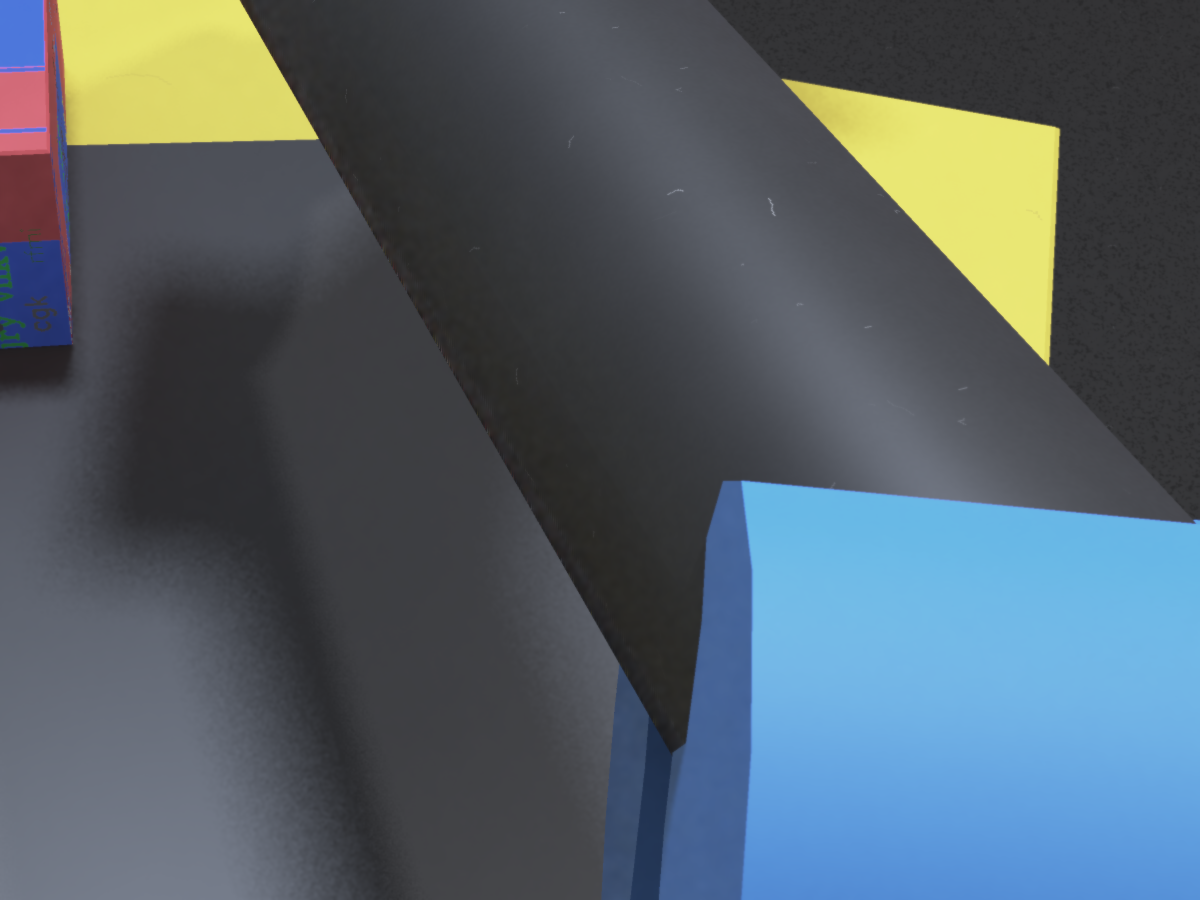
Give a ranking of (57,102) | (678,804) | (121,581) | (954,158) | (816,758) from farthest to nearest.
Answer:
(954,158) > (57,102) > (121,581) > (678,804) > (816,758)

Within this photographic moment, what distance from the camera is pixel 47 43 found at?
0.634 metres

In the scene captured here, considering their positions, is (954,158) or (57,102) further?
(954,158)

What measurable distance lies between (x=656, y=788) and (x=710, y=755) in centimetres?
9.1

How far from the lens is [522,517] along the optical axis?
0.640 m

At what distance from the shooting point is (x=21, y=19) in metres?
0.639

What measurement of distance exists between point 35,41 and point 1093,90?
1650mm

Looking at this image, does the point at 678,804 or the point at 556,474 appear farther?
the point at 556,474

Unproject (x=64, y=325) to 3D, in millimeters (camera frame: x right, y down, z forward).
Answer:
(-151, -35, 657)

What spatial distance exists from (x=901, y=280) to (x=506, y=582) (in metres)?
0.353

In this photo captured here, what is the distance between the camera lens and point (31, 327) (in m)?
0.656

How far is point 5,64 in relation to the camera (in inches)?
24.66

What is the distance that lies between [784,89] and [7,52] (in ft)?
1.168

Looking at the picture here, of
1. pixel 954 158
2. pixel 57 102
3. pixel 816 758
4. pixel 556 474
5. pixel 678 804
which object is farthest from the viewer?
pixel 954 158

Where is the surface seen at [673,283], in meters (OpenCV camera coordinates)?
(0.009, -0.021, 0.288)

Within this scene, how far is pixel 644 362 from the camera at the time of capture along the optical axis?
283 mm

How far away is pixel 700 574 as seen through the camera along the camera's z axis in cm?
26.2

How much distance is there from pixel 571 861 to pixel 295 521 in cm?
12.6

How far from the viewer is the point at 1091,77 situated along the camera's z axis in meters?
2.162

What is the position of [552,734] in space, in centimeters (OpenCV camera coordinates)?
(-1.2, 7.3, 59.6)

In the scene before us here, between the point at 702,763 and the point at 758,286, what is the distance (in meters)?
0.065

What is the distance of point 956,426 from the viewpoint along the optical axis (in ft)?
0.845

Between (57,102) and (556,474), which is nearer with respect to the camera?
(556,474)
